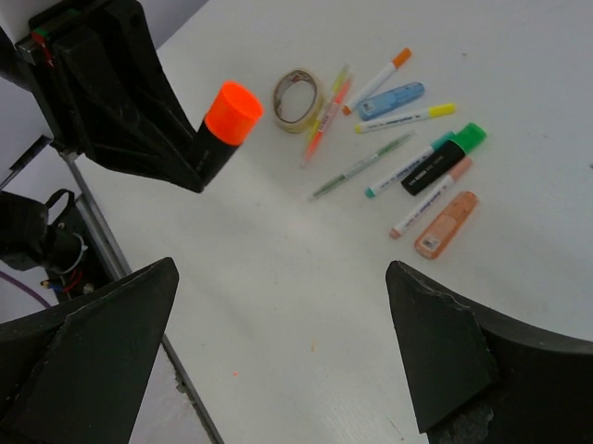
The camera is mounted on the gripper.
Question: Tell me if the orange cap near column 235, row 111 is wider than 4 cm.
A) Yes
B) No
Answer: B

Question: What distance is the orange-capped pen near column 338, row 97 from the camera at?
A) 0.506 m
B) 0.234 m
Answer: A

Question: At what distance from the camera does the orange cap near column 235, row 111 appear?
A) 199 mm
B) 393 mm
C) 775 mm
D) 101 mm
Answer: A

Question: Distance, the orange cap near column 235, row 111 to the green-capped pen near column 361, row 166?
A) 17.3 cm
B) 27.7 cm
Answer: B

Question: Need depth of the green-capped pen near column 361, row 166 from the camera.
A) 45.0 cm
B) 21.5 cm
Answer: A

